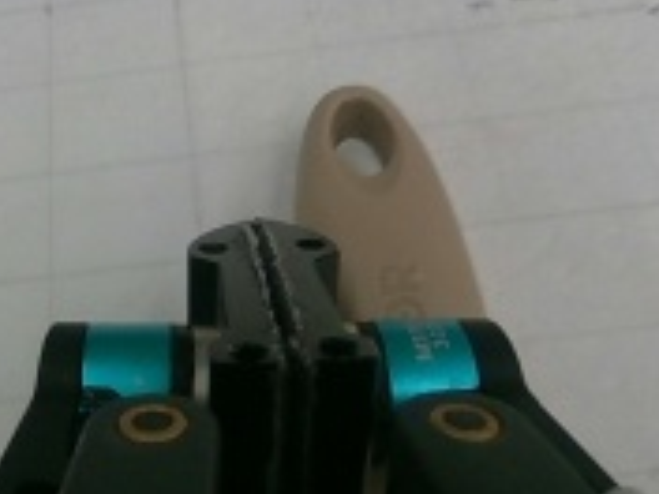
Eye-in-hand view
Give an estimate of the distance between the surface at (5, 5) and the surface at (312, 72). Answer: Roughly 2.4 inches.
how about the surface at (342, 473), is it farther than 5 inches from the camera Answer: No
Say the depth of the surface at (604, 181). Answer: Roughly 5.4 inches.
